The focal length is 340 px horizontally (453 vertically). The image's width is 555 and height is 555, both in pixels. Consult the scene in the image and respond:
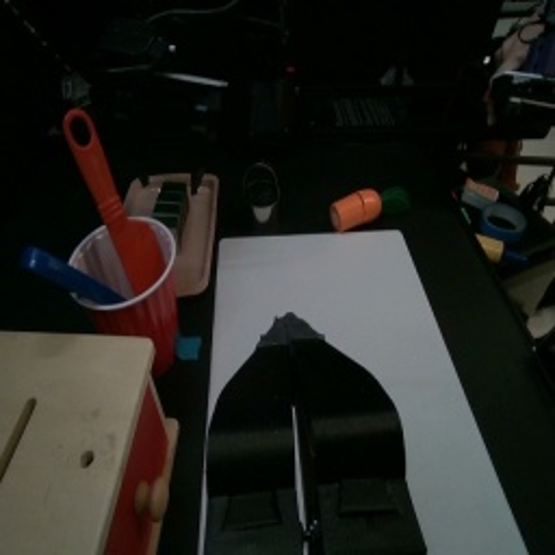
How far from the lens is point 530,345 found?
14.63 inches

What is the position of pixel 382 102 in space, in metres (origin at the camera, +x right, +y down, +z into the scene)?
(0.225, -0.291, 0.713)

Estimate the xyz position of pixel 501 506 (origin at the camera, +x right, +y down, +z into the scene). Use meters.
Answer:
(0.189, 0.141, 0.279)

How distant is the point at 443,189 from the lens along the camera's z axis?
54.1 cm

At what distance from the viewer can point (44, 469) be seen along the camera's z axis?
0.197 m

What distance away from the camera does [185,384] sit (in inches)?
13.59

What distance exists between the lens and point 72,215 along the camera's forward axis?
51.7cm

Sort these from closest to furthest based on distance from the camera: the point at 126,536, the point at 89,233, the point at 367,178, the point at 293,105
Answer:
the point at 126,536
the point at 89,233
the point at 367,178
the point at 293,105

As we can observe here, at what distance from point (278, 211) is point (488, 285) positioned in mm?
293

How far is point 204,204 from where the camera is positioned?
52.9 cm

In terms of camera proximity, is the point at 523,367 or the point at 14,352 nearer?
the point at 14,352

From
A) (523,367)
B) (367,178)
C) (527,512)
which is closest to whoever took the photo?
(527,512)

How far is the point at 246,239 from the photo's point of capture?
1.521ft

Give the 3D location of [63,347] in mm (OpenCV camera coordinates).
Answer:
(-158, 36, 244)

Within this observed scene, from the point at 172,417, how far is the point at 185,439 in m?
0.023

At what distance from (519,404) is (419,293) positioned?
0.434ft

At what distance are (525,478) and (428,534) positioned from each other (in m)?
0.105

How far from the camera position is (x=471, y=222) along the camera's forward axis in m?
0.732

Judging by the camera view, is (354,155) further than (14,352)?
Yes

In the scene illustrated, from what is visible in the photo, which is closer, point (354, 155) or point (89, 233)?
point (89, 233)

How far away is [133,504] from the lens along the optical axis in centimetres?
22.8

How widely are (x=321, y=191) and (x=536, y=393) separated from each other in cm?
33.7

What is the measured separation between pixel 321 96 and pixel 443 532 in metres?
0.645
